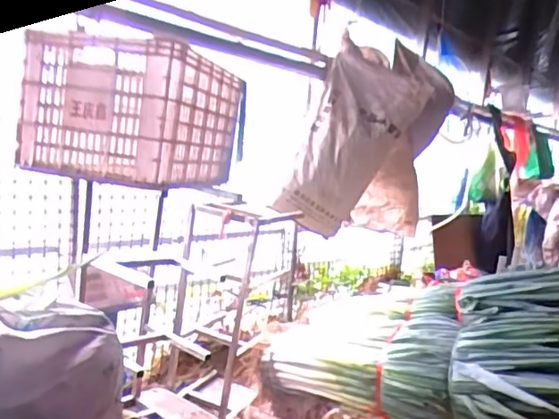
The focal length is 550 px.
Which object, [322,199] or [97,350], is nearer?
[97,350]

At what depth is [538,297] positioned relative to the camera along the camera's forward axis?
149.8 centimetres

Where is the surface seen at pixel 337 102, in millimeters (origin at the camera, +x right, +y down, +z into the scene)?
(245, -450, 2297)

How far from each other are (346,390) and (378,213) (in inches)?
47.94

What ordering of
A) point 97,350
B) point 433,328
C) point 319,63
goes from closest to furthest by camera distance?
point 97,350 → point 433,328 → point 319,63

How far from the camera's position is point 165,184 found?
1.124 m

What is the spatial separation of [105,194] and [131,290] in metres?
0.319

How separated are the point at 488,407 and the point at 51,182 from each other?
4.164ft

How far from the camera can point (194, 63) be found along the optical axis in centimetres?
123.1

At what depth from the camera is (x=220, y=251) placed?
200.2 cm

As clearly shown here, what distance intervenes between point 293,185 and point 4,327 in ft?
4.562

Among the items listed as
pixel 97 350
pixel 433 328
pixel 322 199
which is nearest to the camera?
pixel 97 350

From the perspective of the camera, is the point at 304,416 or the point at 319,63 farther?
the point at 319,63

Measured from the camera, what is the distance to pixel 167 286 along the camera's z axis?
6.422 ft

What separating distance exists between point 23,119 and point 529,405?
124.6cm

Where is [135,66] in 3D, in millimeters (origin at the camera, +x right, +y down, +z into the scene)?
(-303, -301, 1154)

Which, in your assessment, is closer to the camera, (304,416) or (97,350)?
(97,350)

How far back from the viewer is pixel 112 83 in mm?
1119

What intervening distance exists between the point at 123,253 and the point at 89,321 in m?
0.784

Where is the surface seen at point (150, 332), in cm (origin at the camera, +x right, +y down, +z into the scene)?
(-36.4, 34.6, 154.7)

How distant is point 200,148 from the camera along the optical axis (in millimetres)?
1335

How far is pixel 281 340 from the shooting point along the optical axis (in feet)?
5.653

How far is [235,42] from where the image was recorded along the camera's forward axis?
2138mm
